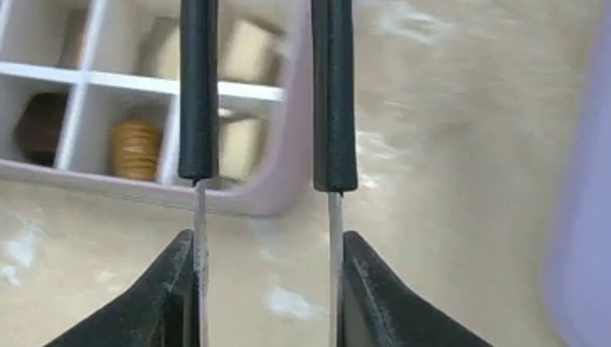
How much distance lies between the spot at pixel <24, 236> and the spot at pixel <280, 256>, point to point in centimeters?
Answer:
12.8
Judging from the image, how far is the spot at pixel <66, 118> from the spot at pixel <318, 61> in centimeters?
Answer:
21.0
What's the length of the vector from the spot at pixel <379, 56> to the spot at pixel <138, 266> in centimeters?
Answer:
14.6
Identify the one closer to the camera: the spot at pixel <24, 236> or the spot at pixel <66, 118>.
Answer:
spot at pixel <66, 118>
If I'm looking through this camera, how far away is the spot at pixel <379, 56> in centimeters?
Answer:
33.2
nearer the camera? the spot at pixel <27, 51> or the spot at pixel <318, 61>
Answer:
spot at pixel <318, 61>
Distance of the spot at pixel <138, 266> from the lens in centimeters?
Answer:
33.6
